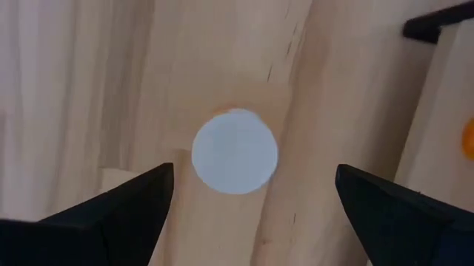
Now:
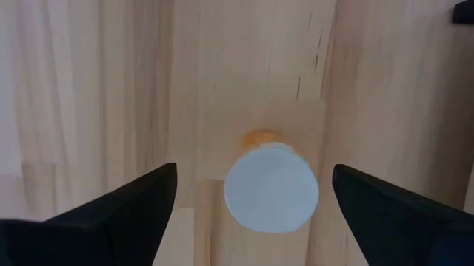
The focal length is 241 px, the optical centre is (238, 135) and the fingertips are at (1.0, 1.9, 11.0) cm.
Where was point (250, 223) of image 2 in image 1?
[215, 183]
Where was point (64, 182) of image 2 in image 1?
[14, 133]
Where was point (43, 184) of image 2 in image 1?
out of view
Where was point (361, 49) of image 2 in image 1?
[327, 47]
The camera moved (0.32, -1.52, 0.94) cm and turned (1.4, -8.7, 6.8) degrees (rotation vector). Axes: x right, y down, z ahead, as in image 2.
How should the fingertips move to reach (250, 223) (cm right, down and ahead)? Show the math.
Match in image 1: (215, 183)
Lens distortion: small
Corrected for the turn = (215, 183) rotated by (-1.4, 8.7, -6.8) degrees = (258, 189)
Disparity in y = 189 − 223 = -34 px
Pixels from centre = 189 − 135 = 54 px
Depth = (focal length × move down − pixels from centre × move ahead) ÷ disparity = (241 × (-1.52) − 54 × 0.94) ÷ (-34) = (-366.32 − 50.76) ÷ (-34) = -417.08 ÷ (-34) = 12.3 cm
Right of the camera = (x − centre x) × depth ÷ focal length = (250 − 238) × 12.3 ÷ 241 = 0.6 cm
Down from the camera = (y − centre y) × depth ÷ focal length = (223 − 135) × 12.3 ÷ 241 = 4.5 cm
From the fingertips = (right, down, depth) − fingertips = (0.6, 4.5, 12.3) − (1.0, 1.9, 11.0) = (-0.4, 2.6, 1.3) cm
If I closed now, would that point be between the fingertips? no
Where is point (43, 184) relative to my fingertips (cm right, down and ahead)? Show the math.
Match in image 1: out of view, so can't triangulate
Depth ≈ 19.0 cm
Right of the camera ≈ -15.6 cm
Down from the camera ≈ 3.9 cm
From the fingertips = (right, down, depth) − fingertips = (-15.6, 3.9, 19.0) − (1.0, 1.9, 11.0) = (-16.6, 2.0, 8.0) cm
If I closed now, would that point be between the fingertips? no
